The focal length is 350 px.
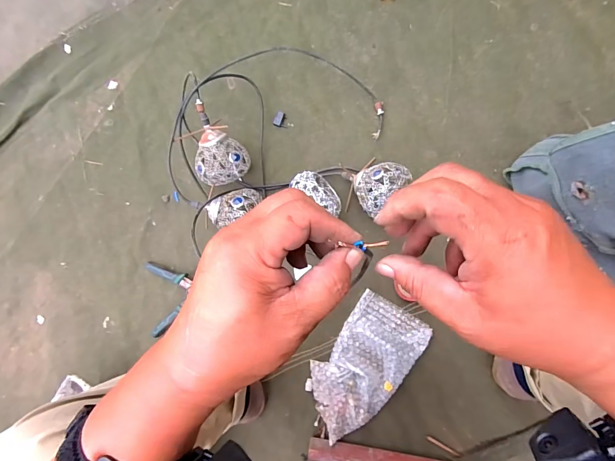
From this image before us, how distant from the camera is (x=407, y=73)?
70.4cm

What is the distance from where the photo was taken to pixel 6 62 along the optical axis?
0.83m

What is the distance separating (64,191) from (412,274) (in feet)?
2.77

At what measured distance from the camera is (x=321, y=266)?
0.20 m

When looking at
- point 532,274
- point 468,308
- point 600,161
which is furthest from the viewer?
point 600,161

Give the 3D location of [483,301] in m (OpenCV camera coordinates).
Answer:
(0.090, 0.036, 0.180)

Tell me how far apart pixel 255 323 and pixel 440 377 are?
0.59m

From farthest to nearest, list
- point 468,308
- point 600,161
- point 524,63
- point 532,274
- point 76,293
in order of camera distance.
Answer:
1. point 76,293
2. point 524,63
3. point 600,161
4. point 468,308
5. point 532,274

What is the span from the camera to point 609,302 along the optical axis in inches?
6.77

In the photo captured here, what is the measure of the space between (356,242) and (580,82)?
2.388 ft

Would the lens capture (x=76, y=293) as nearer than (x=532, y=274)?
No

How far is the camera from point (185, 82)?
73.0 cm

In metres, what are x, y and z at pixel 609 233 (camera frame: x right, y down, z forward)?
(0.366, 0.004, 0.426)

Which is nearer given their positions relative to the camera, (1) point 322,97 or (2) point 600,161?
(2) point 600,161

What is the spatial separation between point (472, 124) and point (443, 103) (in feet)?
0.23

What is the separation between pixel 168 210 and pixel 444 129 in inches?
23.20

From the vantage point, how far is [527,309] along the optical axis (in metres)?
0.17

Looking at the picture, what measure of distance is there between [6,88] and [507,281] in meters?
1.09

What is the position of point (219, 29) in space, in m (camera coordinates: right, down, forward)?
(-0.191, -0.439, 0.767)

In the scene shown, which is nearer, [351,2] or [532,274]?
[532,274]

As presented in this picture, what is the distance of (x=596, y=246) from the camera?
0.46 meters

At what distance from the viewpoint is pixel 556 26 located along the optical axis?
0.69m

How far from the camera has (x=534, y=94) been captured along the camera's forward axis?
0.67 m
